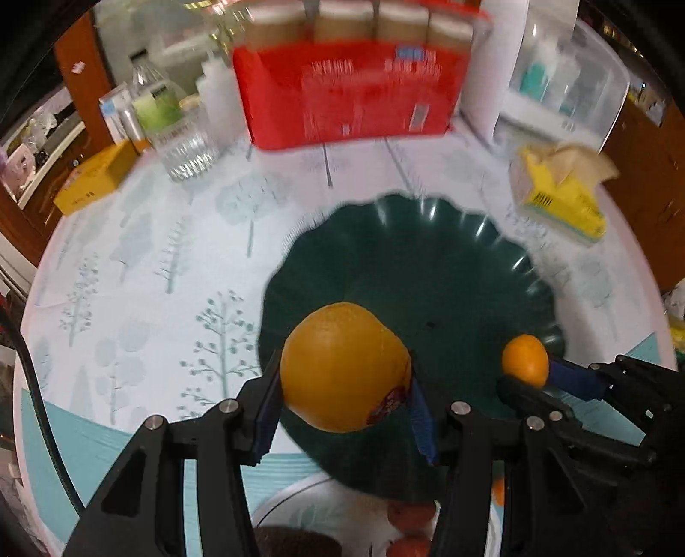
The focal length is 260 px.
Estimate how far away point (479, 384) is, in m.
0.167
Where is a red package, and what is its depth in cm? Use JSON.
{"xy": [347, 90], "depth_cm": 23.0}
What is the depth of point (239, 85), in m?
0.207
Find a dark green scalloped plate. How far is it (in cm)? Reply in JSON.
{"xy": [450, 279], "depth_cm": 20.6}
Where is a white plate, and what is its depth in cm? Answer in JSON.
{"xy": [291, 501], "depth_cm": 13.6}
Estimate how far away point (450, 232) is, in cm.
21.9
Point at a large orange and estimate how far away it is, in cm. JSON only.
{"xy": [345, 366], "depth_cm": 8.6}
